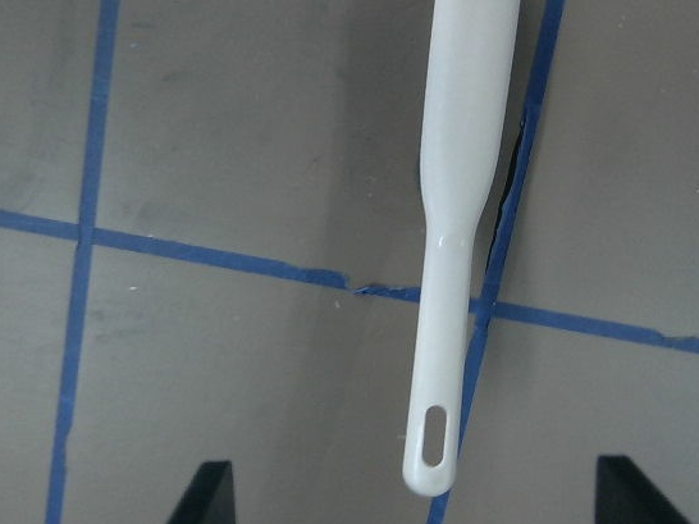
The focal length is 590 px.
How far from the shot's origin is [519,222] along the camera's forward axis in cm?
33.8

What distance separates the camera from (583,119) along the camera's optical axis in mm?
325

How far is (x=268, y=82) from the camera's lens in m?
0.33

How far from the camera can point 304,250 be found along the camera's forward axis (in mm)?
348

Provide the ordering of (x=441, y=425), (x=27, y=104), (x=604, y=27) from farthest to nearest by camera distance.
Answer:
1. (x=27, y=104)
2. (x=604, y=27)
3. (x=441, y=425)

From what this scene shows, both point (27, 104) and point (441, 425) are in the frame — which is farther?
point (27, 104)

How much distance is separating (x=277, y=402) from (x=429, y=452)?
0.12m

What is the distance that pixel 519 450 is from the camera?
0.37 metres

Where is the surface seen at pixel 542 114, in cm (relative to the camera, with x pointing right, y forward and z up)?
(10.7, 32.5, 8.2)

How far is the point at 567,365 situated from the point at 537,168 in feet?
0.40

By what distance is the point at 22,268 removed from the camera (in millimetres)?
356

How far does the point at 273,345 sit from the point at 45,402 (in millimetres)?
147

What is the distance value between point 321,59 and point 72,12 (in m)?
0.14

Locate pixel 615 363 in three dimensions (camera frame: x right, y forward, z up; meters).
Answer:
(0.161, 0.354, -0.061)

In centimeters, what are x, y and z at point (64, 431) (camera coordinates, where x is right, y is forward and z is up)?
(-17.7, 37.6, -10.5)

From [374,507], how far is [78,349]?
208 mm

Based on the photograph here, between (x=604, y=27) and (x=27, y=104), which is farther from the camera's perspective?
(x=27, y=104)

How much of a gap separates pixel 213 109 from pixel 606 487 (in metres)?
0.28

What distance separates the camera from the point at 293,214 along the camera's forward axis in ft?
1.13

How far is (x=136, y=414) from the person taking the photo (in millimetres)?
373

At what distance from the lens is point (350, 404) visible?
366 millimetres

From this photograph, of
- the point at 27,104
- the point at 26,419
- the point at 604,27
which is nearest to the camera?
the point at 604,27
